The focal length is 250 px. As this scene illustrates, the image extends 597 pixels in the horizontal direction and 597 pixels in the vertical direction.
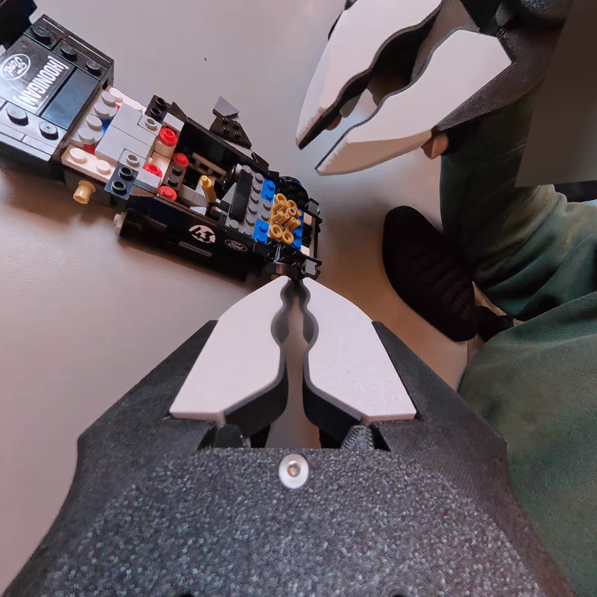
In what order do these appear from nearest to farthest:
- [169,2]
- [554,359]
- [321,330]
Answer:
[321,330], [169,2], [554,359]

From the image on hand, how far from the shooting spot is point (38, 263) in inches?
3.94

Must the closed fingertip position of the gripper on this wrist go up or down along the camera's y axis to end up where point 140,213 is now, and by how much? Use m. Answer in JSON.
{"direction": "up", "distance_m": 0.028}

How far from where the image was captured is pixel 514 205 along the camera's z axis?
0.259 metres

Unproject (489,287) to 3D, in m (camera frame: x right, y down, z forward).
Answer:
(0.259, -0.015, 0.340)

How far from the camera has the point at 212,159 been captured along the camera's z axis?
0.144m

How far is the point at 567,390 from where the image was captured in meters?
0.214

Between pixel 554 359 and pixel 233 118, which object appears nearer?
pixel 233 118

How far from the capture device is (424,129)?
118mm

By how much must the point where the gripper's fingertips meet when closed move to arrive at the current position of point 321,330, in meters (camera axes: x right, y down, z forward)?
(0.010, 0.021, -0.053)

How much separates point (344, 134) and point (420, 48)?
73 mm

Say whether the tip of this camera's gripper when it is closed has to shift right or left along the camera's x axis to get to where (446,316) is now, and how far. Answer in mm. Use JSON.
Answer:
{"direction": "right", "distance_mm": 166}

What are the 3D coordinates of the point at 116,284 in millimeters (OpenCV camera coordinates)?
(-83, -6, 114)

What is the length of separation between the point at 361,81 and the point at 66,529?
0.178 m

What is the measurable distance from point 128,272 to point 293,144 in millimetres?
179

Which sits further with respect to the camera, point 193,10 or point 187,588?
point 193,10

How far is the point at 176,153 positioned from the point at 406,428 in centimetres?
16.3

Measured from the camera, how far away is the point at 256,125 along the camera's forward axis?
19.9 centimetres

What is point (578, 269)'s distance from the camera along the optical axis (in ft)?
0.880

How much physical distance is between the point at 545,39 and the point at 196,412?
199 millimetres

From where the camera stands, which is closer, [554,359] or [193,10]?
[193,10]

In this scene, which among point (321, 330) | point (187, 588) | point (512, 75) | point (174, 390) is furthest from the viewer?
point (512, 75)

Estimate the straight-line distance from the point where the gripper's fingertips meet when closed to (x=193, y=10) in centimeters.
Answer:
22.8

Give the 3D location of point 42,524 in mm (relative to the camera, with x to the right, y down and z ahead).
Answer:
(-85, 75, 83)

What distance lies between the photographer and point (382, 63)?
124mm

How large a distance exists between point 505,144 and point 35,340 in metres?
0.330

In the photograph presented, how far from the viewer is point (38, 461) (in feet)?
0.284
